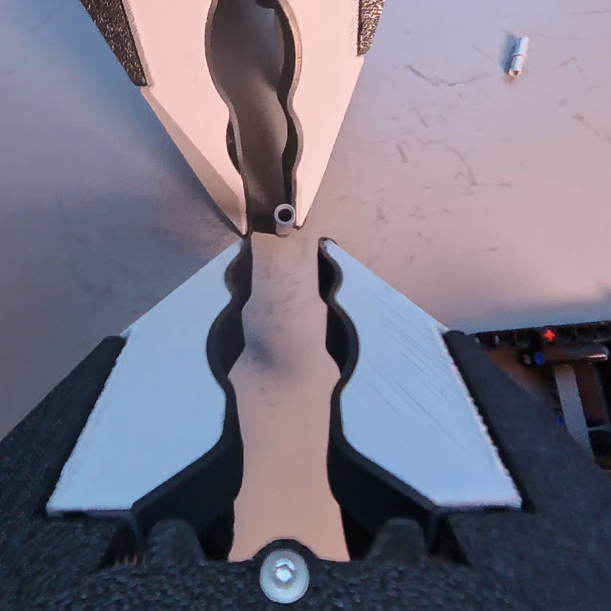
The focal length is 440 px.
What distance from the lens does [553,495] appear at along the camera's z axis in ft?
0.220

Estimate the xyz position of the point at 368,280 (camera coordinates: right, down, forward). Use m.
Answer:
(0.016, -0.007, 0.114)

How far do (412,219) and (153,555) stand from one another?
15.8 cm

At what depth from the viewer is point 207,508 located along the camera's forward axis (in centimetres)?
7.2

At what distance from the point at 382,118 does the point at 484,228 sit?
63 millimetres

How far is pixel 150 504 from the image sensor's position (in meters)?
0.063

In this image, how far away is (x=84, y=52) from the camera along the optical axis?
0.580 feet

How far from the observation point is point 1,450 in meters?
0.070

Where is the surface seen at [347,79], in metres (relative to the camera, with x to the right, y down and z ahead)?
(0.013, -0.072, 0.139)

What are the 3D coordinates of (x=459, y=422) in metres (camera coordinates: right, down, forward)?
(0.026, 0.020, 0.078)

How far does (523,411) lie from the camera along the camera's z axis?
0.080 metres

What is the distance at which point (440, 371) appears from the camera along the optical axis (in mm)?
87

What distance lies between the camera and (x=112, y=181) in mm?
174

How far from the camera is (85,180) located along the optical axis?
17.3cm
